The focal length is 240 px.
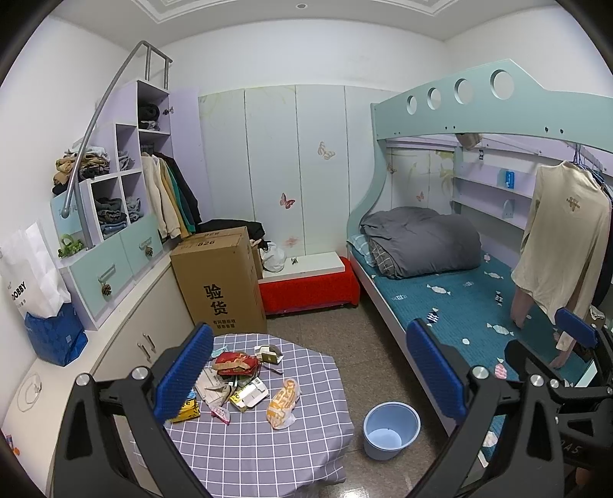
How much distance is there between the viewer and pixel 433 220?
5.144 ft

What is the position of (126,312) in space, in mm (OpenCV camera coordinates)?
(-769, 239, 755)

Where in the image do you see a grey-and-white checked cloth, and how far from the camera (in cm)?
(253, 437), 40.3 cm

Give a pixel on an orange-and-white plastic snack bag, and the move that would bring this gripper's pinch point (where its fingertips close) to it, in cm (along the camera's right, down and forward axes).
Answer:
(282, 402), offset (-5.9, 30.3, 33.4)

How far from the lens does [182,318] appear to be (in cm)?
125.9

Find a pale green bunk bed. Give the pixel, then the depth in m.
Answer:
(452, 295), 1.225 m

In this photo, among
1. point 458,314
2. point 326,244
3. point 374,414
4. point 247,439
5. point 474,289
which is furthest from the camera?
point 326,244

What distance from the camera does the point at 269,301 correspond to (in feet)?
5.761

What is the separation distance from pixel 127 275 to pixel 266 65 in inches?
68.77

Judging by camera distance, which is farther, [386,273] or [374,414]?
[386,273]

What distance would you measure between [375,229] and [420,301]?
0.691 m

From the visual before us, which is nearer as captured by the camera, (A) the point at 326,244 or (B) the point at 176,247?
(B) the point at 176,247

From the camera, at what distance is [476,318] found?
3.283 feet

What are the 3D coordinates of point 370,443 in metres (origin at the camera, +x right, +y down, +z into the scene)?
(0.246, 0.750, 0.694)

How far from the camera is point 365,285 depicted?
169.5 centimetres

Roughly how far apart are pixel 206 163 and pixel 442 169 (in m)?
2.081

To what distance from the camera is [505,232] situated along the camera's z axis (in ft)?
4.603

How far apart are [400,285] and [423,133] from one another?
3.041 ft

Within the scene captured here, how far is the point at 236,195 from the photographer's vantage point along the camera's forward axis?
1762 mm

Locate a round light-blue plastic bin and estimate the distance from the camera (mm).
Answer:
[389, 429], 859 mm

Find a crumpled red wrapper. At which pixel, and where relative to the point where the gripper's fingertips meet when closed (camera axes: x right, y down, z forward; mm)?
(236,364), offset (-179, 233, 388)

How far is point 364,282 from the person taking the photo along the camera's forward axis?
1712 millimetres

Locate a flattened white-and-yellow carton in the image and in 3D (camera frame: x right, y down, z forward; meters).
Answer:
[249,395], at (-0.144, 0.339, 0.490)
